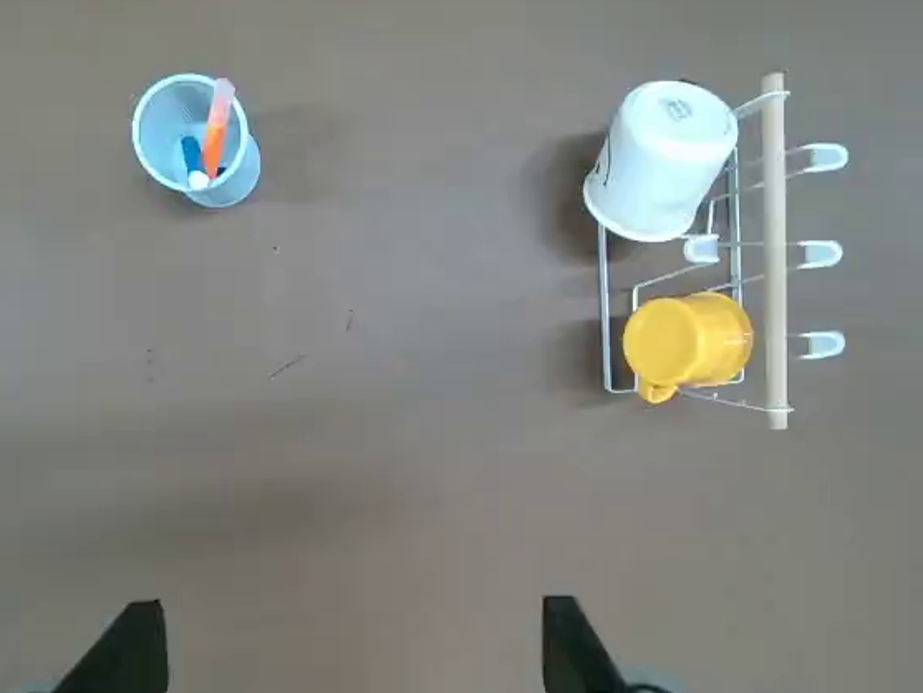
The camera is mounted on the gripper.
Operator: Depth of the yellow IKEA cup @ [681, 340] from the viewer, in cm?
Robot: 46.8 centimetres.
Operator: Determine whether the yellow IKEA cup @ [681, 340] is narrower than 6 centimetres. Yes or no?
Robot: No.
